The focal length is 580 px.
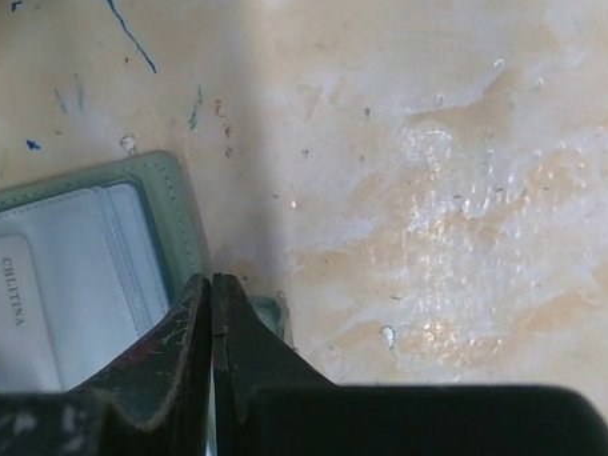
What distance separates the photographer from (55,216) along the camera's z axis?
146 millimetres

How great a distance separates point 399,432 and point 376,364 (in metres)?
0.130

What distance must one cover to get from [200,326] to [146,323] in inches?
2.07

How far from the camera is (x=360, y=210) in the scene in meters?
0.151

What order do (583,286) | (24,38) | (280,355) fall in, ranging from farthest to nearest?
1. (583,286)
2. (24,38)
3. (280,355)

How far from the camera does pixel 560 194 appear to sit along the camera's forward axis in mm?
152

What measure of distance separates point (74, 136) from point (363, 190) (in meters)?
0.076

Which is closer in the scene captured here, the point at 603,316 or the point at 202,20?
the point at 202,20

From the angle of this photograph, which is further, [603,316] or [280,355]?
[603,316]

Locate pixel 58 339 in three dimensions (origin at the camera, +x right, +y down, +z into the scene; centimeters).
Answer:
(-6.8, 3.1, 15.3)

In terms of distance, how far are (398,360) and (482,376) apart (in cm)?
2.3

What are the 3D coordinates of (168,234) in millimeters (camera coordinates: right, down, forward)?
(-36, 2, 149)

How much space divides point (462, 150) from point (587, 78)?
0.109 ft

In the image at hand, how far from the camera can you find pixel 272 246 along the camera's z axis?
152 mm

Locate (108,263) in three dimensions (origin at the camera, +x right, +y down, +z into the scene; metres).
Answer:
(-0.052, 0.009, 0.149)

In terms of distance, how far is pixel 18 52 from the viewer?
0.137 metres

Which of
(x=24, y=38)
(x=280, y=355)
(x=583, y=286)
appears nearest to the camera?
(x=280, y=355)

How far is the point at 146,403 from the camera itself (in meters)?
0.070

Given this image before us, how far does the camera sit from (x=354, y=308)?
0.513 ft

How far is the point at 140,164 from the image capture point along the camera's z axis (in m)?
0.145

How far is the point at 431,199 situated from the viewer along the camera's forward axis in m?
0.151

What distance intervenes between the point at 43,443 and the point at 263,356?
0.062 metres
